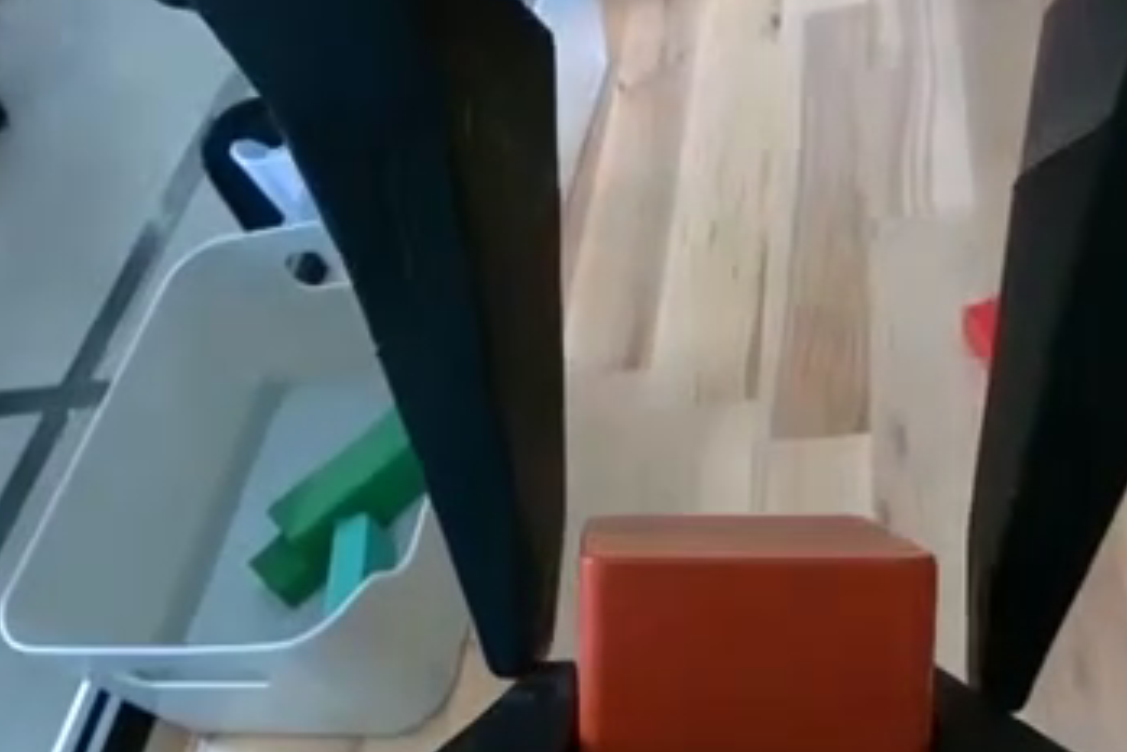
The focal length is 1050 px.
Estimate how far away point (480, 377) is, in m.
0.09
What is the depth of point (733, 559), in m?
0.09
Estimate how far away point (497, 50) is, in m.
0.09
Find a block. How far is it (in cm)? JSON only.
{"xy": [756, 617], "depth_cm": 9.4}
